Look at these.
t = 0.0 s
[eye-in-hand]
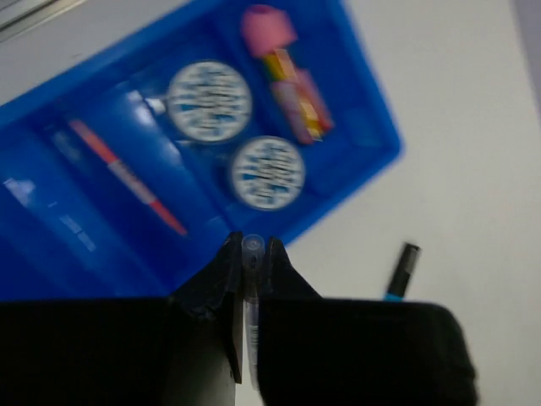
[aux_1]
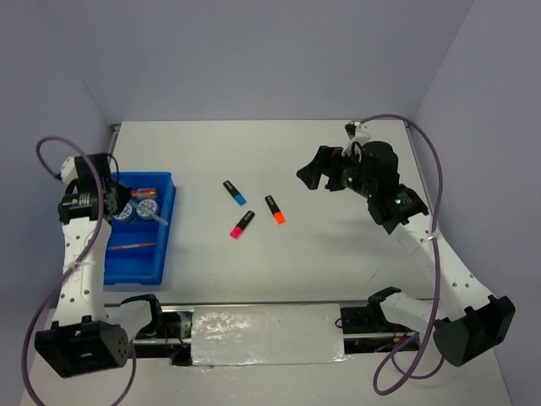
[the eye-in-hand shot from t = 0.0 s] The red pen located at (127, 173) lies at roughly 30.2 cm from the camera.
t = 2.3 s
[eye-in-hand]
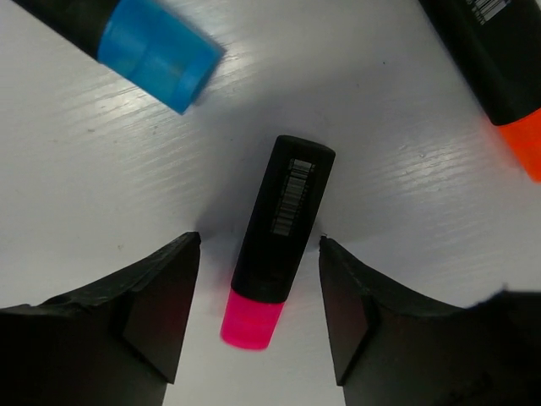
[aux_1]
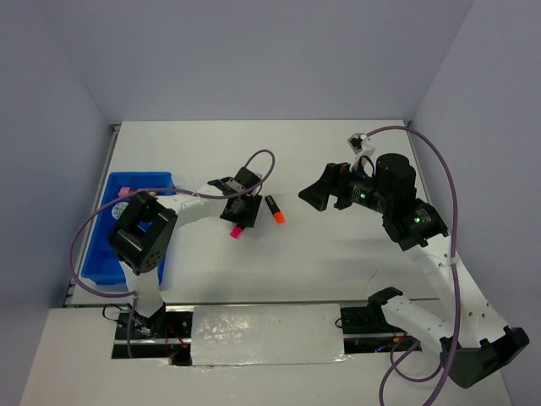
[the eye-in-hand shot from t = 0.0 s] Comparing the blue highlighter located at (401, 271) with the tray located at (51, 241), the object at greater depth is the blue highlighter.
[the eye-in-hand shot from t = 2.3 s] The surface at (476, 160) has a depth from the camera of 13.6 cm.
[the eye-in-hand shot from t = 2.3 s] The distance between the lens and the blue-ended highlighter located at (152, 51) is 10.6 cm.
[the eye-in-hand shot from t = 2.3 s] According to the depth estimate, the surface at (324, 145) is 13.4 cm from the camera.
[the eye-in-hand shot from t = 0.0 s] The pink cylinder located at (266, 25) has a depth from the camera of 28.7 cm.
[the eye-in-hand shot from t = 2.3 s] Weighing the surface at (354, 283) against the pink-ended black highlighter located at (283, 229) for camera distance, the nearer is the surface at (354, 283).
